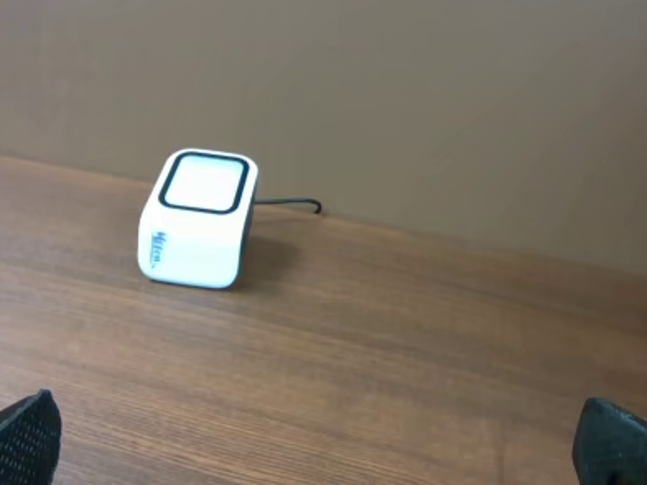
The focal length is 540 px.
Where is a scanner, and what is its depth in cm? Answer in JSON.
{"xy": [200, 216], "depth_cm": 46.1}
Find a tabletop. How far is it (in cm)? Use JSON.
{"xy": [456, 393], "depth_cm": 38.7}
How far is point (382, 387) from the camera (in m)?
0.383
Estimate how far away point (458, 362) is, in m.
0.419
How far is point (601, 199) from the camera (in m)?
0.574
